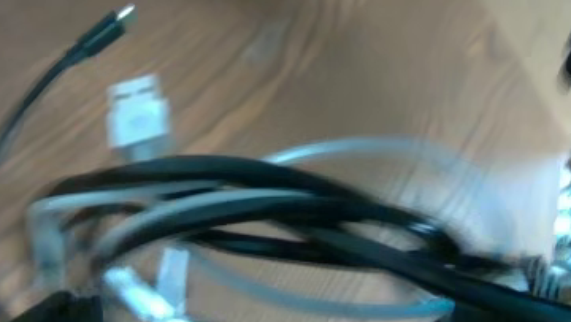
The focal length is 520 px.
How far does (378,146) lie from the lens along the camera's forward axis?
52.8 cm

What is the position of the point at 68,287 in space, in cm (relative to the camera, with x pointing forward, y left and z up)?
(29.0, 12.1, -7.1)

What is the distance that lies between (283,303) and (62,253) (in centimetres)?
16.6

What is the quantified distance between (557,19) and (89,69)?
0.755 meters

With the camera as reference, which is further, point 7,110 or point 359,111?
point 359,111

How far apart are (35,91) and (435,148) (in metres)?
0.442

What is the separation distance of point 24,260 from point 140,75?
14.7 centimetres

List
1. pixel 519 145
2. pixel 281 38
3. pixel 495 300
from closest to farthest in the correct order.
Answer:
1. pixel 495 300
2. pixel 281 38
3. pixel 519 145

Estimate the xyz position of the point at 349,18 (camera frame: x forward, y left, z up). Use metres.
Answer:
(0.565, -0.071, 0.158)

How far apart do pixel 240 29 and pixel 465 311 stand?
0.378m

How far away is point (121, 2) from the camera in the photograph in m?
0.367

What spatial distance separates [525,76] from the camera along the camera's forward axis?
2.889ft

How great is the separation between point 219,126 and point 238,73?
5.6cm

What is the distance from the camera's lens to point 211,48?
41.4 centimetres

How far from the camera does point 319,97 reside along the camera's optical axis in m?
0.487

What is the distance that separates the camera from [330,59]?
516mm

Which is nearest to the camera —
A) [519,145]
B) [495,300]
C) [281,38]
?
[495,300]

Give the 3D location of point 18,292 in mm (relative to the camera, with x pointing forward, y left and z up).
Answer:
(272, 141, -69)

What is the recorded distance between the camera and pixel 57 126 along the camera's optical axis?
311 mm

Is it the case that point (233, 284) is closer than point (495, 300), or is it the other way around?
point (495, 300)

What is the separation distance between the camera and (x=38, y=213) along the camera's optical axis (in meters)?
0.286

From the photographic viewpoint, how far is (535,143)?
0.817m

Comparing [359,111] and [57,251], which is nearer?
[57,251]
